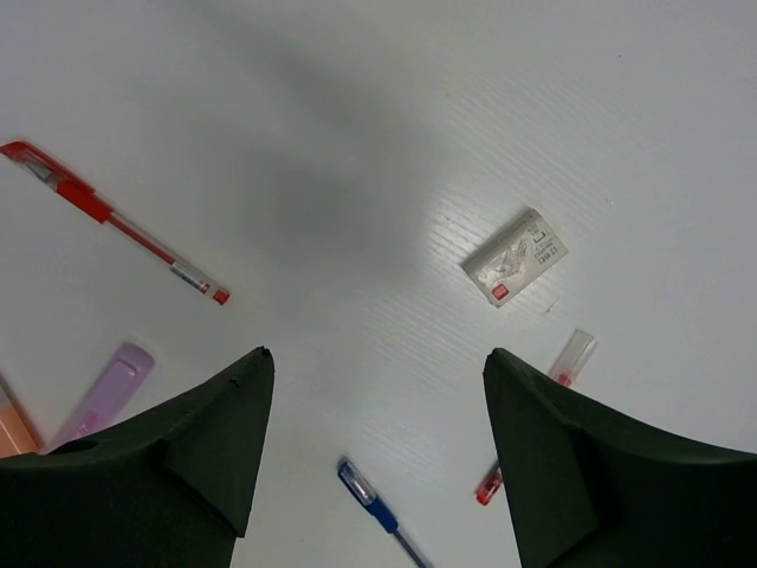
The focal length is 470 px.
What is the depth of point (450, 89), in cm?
26.2
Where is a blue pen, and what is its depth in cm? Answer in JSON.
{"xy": [361, 490], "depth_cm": 32.6}
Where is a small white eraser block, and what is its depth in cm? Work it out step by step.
Pixel: (518, 255)
Opposite edges: (478, 287), (551, 228)
Span in the image = √((551 - 478)² + (287 - 228)²) = 94 px
True span ≈ 5.4 cm
Depth = focal length · true span / span in the image = 470 · 5.4 / 94 = 27.0 cm
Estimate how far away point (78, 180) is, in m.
0.270
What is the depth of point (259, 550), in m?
0.345
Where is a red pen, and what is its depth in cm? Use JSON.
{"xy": [56, 176], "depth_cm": 26.5}
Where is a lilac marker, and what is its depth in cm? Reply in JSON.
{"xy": [133, 363], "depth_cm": 29.0}
